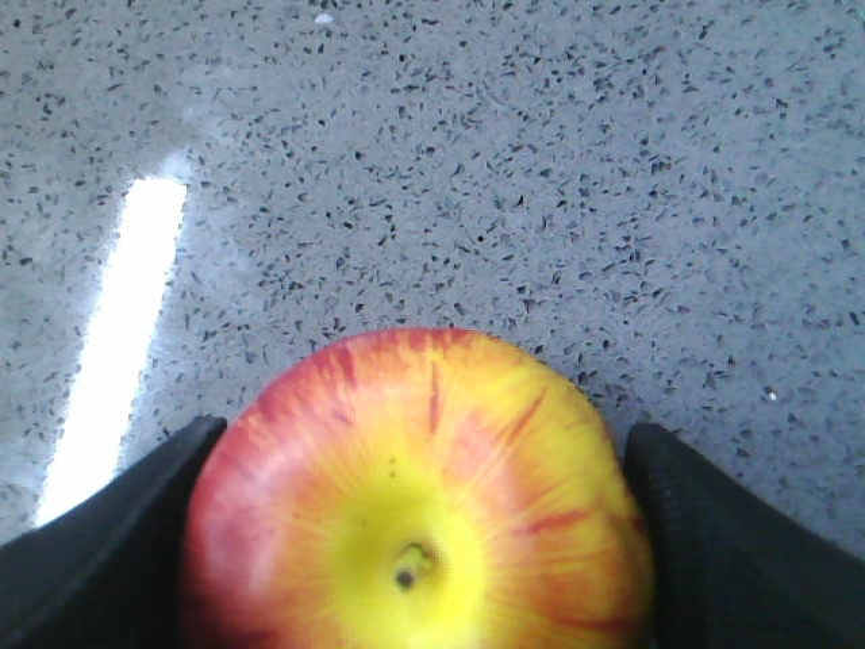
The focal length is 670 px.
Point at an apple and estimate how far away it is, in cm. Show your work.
Pixel: (419, 492)
Opposite edges: (195, 488), (626, 488)
Size in the image = 626 - 195 = 431 px
True size ≈ 5.9 cm
Depth = focal length · true size / size in the image = 670 · 5.9 / 431 = 9.2 cm
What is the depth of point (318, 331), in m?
0.160
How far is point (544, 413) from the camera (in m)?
0.089
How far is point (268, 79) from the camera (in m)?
0.173
